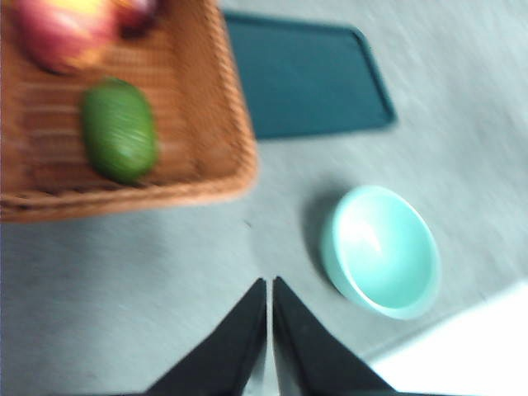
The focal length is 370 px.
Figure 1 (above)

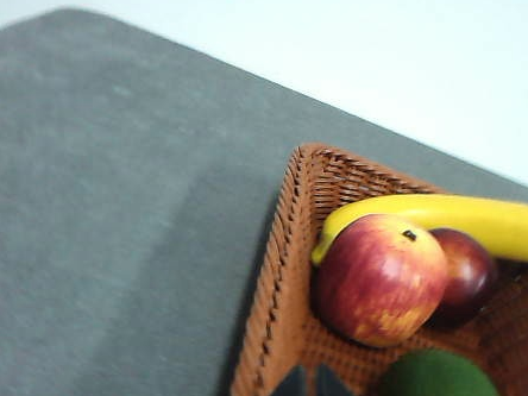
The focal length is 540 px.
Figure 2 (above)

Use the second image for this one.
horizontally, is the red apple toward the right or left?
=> right
